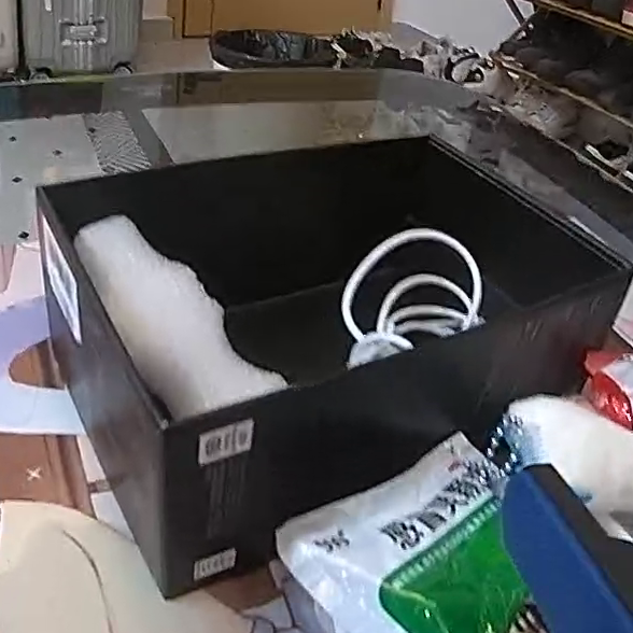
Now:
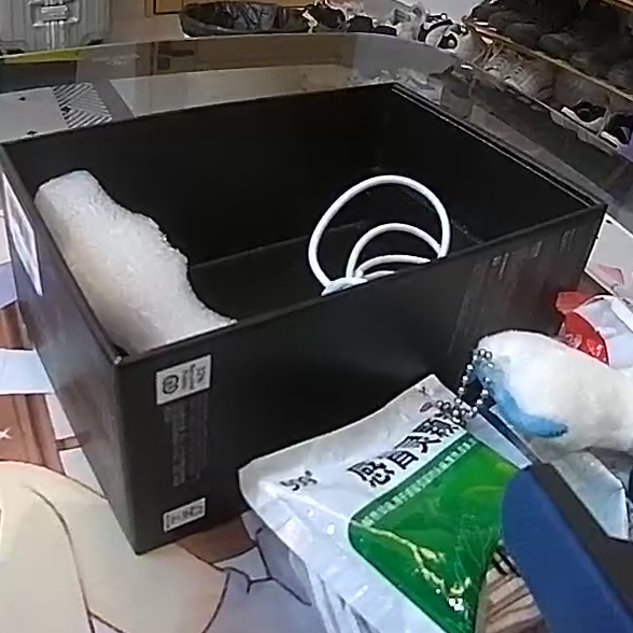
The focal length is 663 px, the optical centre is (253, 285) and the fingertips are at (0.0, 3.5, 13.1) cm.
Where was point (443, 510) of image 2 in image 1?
[468, 572]
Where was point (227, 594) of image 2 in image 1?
out of view
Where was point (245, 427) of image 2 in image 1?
[281, 485]
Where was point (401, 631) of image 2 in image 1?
out of view
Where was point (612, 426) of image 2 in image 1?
out of view
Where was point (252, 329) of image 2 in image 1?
[294, 394]
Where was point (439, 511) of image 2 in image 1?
[465, 573]
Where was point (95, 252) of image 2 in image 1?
[135, 303]
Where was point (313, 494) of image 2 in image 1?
[346, 555]
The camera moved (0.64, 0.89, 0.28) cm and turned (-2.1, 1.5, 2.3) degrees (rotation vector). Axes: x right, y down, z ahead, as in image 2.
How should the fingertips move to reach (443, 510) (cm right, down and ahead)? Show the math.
In image 1: (468, 572)
Lens distortion: too large to triangulate
Depth by eye: about 13.8 cm
Right of the camera: about 4.3 cm
Down from the camera: about 5.1 cm
From the fingertips = (right, down, depth) - fingertips = (4.3, 5.1, 13.8) - (0.0, 3.5, 13.1) = (4.3, 1.6, 0.7) cm
Would closing now pinch that exact spot? maybe
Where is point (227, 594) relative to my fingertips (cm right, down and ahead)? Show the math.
In image 1: out of view, so can't triangulate
Depth by eye: about 16.5 cm
Right of the camera: about -0.7 cm
Down from the camera: about 8.4 cm
From the fingertips = (right, down, depth) - fingertips = (-0.7, 8.4, 16.5) - (0.0, 3.5, 13.1) = (-0.7, 4.9, 3.4) cm
Would closing now pinch that exact spot? no
